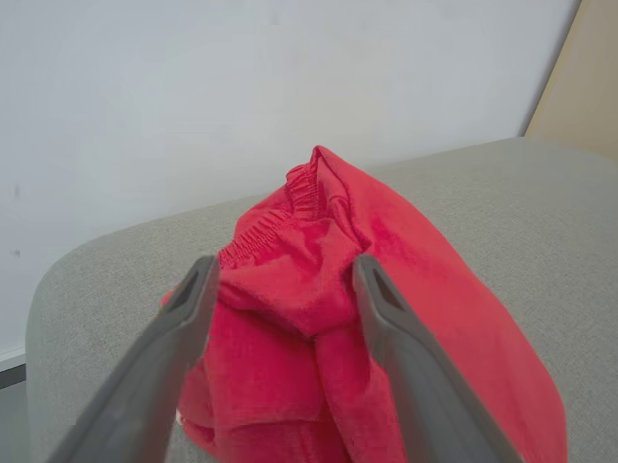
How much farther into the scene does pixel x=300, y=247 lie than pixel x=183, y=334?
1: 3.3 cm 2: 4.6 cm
2: 4.6 cm
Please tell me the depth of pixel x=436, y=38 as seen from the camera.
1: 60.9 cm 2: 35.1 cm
1: 60.9 cm
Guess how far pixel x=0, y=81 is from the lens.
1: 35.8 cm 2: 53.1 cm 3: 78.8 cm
1: 35.8 cm
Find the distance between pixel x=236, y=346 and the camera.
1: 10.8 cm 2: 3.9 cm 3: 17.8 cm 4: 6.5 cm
1: 10.8 cm
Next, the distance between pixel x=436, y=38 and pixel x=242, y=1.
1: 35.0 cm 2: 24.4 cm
1: 35.0 cm
